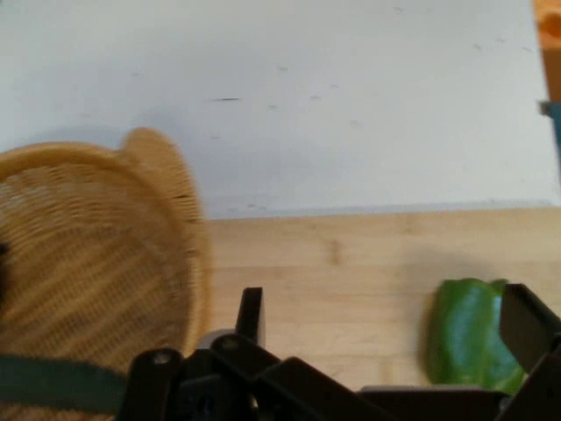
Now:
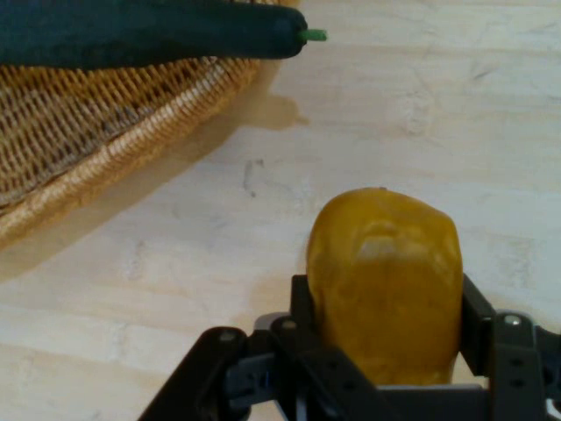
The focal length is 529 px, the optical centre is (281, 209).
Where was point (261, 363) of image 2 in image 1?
moved
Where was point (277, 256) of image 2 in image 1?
out of view
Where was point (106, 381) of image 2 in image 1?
out of view
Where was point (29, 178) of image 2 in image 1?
out of view
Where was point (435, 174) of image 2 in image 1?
out of view
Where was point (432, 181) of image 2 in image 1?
out of view
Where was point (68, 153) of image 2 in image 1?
out of view
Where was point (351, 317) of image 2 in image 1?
out of view
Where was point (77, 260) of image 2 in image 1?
out of view
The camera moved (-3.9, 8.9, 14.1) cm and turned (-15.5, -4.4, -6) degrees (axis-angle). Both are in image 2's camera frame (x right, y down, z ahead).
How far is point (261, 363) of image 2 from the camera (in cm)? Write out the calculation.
In image 1: it moved, so can't triangulate
Depth ≈ 13.1 cm
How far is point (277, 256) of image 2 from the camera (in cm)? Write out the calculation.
In image 1: out of view, so can't triangulate
Depth ≈ 28.5 cm
